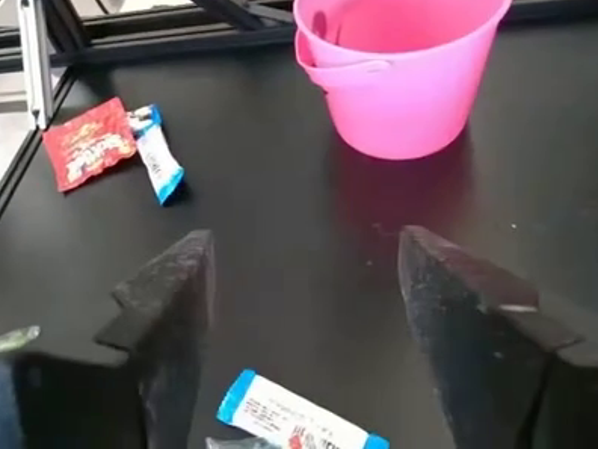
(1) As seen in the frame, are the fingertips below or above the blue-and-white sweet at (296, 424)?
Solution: Above.
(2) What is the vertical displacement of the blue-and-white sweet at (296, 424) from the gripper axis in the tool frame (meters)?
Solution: Down by 0.17 metres.
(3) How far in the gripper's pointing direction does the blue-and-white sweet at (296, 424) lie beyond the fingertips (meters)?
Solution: 0.11 metres.
